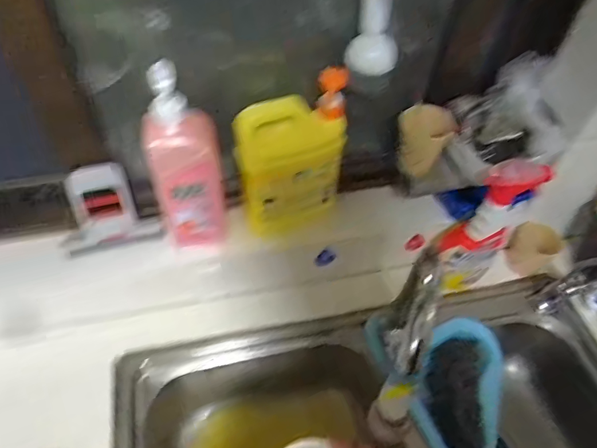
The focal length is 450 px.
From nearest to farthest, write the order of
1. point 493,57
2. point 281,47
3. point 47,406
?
point 281,47 → point 493,57 → point 47,406

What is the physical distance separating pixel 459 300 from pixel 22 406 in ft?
2.640

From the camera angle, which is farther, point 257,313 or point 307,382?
point 257,313

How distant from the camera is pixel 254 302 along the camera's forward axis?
33.87 inches

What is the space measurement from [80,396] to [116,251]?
0.856ft

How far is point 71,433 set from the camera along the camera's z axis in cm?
77.2

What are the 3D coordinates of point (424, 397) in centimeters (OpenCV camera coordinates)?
(19.2, 26.5, 68.2)

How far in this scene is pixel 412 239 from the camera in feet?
2.456

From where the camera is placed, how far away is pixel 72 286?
799 mm

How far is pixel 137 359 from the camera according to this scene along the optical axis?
680 millimetres

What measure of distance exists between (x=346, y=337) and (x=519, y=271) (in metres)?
0.358

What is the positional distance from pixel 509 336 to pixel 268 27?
690 millimetres

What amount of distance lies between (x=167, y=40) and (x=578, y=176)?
76.8cm

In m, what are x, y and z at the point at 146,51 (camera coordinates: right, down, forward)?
(-0.204, -0.232, 0.601)

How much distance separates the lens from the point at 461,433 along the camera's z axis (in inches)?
25.60

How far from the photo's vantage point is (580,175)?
2.776 feet

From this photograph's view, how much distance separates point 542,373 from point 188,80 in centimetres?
77.4

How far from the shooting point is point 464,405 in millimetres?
675

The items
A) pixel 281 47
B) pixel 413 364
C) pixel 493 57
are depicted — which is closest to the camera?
pixel 413 364

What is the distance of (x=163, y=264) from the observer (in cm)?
84.7

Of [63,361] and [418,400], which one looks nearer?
[418,400]

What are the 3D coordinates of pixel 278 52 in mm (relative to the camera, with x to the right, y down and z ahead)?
(-27, -224, 584)

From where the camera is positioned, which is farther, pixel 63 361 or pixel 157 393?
pixel 63 361
